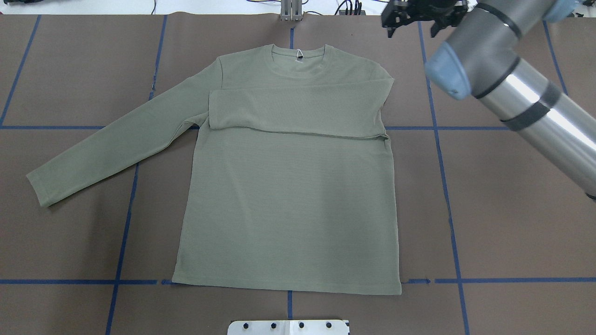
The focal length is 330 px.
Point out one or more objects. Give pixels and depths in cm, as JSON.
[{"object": "aluminium frame post", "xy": [291, 10], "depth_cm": 98.9}]
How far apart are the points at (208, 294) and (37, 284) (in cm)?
39.2
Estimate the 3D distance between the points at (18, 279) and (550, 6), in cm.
111.8
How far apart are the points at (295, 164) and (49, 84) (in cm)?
75.0
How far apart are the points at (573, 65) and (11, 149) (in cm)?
161.5
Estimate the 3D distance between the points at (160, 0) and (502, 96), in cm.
121.2
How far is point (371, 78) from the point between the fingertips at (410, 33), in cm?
26.1
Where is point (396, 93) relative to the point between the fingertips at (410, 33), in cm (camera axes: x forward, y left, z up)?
25.4, -4.6, -7.0
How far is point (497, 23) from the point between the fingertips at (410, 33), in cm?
29.1
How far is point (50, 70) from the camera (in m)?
0.954
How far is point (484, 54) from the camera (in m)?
0.425
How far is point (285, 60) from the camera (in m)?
0.976
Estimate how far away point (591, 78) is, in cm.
97.9
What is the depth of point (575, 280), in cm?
76.8
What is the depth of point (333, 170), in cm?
85.4
